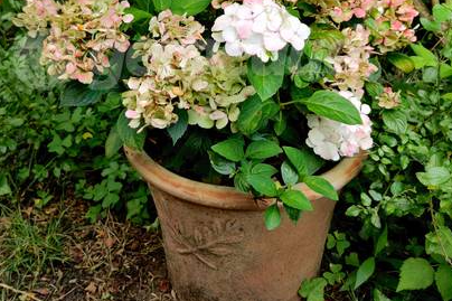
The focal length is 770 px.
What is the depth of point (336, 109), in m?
1.32
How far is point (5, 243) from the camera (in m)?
1.81
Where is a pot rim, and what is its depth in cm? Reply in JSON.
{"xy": [228, 193], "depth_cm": 141.7}
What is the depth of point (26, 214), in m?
1.90
